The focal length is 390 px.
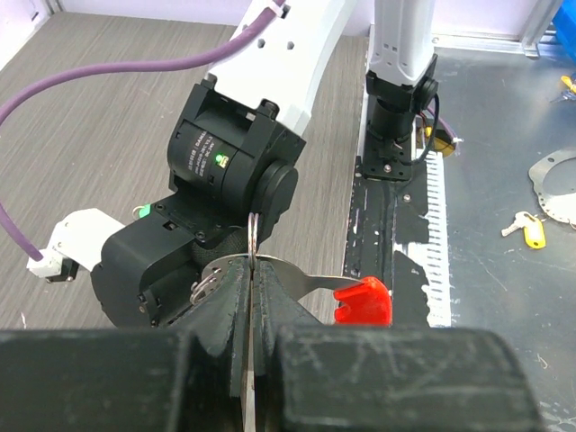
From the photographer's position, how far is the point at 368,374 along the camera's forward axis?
33mm

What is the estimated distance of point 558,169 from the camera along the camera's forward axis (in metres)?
0.60

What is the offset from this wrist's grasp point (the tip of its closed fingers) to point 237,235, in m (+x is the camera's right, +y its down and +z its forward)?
(-0.020, -0.006, 0.113)

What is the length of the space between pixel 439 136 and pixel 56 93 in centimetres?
67.9

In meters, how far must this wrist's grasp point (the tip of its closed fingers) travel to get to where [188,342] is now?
0.11

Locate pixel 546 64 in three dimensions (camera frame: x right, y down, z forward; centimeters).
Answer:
(46.9, -27.7, 74.7)

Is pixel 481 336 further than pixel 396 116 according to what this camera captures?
No

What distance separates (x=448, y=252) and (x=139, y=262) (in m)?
0.42

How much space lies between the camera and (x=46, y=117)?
649mm

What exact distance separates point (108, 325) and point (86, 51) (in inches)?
23.58

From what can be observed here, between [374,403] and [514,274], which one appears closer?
[374,403]

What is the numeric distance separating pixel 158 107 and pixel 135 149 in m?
0.10

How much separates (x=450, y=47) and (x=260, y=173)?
0.70 m

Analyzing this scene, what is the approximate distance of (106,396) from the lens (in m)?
0.03

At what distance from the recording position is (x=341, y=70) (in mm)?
734

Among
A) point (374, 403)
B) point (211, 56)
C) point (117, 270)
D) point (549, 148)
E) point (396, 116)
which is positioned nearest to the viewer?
point (374, 403)

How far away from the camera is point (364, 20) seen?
0.80 meters

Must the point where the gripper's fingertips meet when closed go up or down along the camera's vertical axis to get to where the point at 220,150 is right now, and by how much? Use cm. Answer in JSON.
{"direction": "up", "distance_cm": 5.9}

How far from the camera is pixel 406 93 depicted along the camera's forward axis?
0.51 metres

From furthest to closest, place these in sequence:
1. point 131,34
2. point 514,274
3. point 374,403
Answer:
point 131,34
point 514,274
point 374,403

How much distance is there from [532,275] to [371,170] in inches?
9.53

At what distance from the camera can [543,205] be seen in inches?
22.15

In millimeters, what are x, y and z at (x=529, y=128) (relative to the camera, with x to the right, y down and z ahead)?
(384, -140, 652)

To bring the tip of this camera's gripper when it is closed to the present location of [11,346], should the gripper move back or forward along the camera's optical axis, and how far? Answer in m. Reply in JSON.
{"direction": "back", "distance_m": 0.117}

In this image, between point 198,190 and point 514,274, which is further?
point 514,274

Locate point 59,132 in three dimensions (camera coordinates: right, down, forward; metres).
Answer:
(-0.388, -0.142, 0.628)

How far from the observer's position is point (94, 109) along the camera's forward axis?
0.66m
